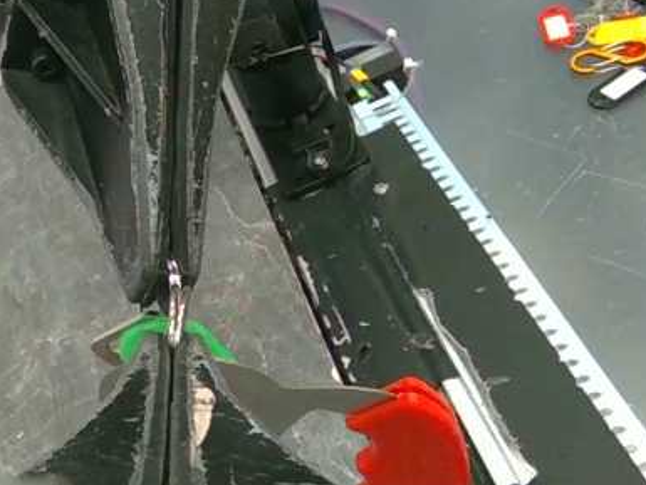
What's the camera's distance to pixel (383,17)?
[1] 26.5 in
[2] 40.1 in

[1]

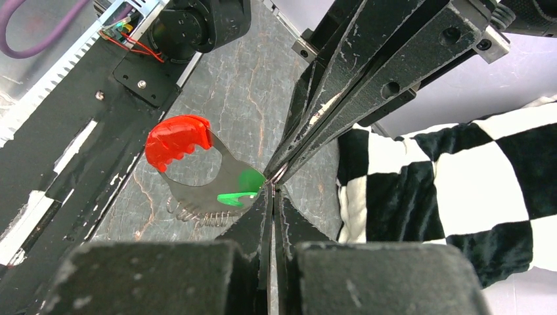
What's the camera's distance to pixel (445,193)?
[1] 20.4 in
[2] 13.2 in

[1]

